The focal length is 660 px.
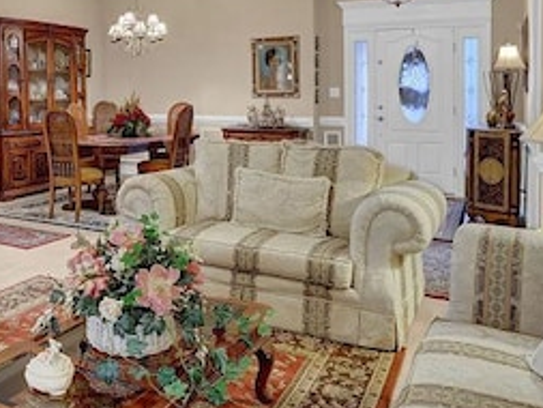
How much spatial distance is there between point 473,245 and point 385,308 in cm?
89

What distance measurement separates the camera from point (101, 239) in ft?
6.96

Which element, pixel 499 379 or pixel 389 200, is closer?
pixel 499 379

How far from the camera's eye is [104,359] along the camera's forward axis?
2049mm

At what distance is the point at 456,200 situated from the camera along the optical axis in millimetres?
7904

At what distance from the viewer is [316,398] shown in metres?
2.95

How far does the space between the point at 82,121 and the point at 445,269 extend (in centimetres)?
442

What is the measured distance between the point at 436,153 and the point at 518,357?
20.4 feet

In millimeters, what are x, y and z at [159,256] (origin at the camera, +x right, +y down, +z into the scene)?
(-357, 166, 2088)

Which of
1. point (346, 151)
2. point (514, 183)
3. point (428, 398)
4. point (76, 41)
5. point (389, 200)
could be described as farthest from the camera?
point (76, 41)

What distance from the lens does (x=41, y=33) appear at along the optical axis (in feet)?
24.0

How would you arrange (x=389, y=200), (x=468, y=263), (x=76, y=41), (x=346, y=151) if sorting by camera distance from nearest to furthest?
(x=468, y=263), (x=389, y=200), (x=346, y=151), (x=76, y=41)

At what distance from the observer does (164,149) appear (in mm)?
7076

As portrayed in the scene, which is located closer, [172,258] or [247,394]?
[172,258]

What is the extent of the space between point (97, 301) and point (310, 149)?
233cm

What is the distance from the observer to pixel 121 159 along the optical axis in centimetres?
666

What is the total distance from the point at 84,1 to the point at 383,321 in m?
6.87

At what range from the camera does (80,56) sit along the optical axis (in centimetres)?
807

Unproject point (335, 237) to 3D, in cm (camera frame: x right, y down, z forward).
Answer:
(32, 17, 389)

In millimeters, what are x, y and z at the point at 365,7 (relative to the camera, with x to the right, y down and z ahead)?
(1092, -2387, 8212)

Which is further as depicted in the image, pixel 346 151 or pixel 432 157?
pixel 432 157

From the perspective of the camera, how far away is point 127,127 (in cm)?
700

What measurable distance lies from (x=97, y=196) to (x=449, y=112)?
4.18 metres
